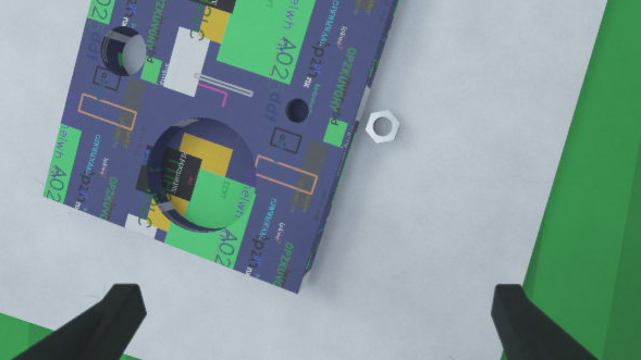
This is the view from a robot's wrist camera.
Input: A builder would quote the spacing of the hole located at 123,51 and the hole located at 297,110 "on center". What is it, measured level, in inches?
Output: 3
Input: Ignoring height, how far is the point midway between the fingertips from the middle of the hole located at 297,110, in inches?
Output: 2
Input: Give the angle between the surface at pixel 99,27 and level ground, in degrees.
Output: 0
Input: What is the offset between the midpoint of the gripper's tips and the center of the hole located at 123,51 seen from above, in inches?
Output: 5
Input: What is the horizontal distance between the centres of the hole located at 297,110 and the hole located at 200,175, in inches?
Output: 2
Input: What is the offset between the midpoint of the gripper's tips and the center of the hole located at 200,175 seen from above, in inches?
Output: 3
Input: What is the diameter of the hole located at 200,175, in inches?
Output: 2
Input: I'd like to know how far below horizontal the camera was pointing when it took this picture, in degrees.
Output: 76
